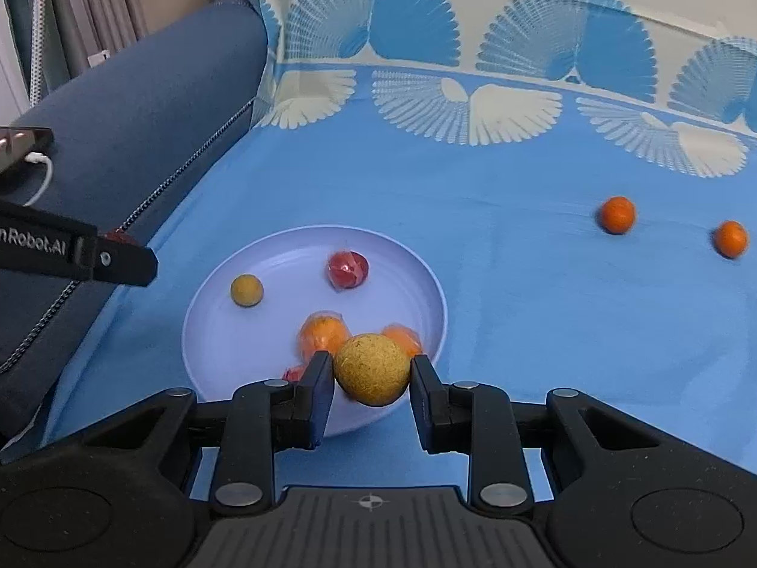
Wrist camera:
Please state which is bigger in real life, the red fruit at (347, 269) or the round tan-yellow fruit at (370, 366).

The red fruit

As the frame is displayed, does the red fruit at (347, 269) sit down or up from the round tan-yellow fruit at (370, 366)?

Up

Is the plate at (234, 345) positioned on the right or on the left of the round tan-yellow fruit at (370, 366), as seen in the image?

Left

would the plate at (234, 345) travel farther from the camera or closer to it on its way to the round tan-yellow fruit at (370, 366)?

Closer

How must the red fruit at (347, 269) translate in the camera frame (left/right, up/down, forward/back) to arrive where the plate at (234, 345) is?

87 millimeters to the left, then 58 millimeters down, then 24 millimeters back

